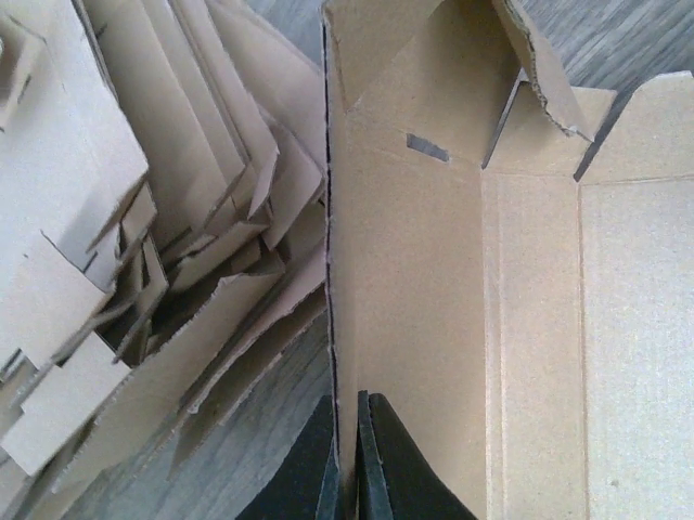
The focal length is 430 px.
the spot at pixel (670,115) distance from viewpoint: 165 mm.
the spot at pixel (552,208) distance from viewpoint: 194 mm.
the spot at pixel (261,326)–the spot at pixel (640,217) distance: 182 mm.
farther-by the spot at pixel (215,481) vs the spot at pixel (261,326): 72 mm.
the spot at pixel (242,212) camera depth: 256 mm.
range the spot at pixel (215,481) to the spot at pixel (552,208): 272 mm.
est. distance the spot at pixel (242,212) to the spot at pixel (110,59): 201 mm.
